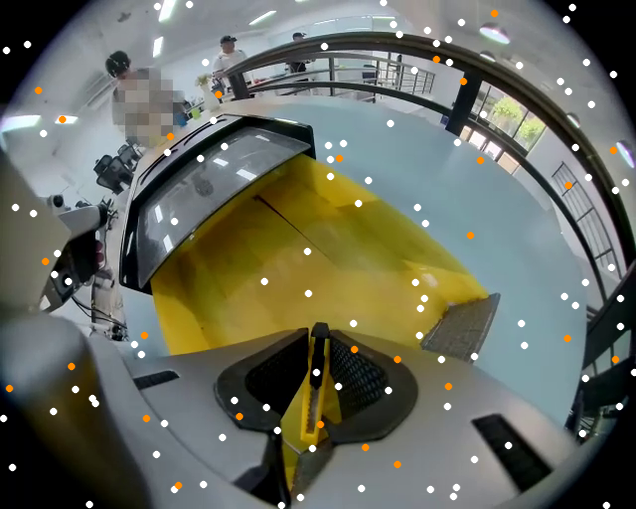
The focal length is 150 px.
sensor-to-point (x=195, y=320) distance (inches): 4.7
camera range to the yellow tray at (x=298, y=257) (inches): 5.5
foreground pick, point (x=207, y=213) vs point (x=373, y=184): point (x=207, y=213)
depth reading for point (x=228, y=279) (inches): 5.4
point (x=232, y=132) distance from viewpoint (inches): 6.2
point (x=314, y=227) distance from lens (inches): 6.0
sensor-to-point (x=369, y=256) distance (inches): 5.2
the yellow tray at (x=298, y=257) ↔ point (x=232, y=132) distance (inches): 7.9
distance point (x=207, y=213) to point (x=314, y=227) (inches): 3.8
